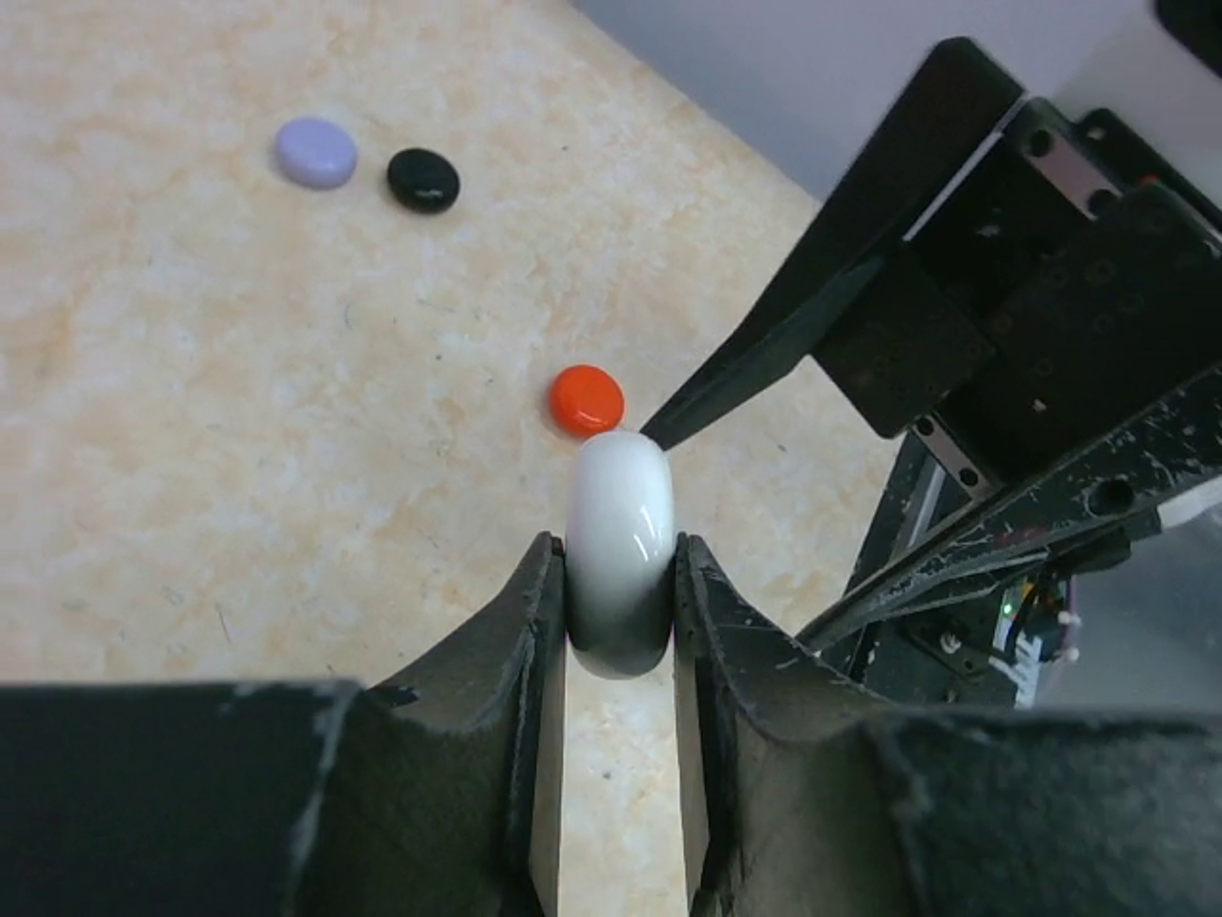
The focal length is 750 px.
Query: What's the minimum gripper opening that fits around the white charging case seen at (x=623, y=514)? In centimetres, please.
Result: 1.9 cm
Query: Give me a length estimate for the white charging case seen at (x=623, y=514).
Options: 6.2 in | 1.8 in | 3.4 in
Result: 1.8 in
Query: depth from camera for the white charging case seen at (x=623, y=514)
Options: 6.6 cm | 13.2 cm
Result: 13.2 cm
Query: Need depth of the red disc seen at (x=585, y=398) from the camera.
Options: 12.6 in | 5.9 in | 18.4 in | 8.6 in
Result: 18.4 in
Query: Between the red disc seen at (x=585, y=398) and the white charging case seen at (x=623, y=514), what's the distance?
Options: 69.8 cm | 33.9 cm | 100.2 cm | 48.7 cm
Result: 33.9 cm
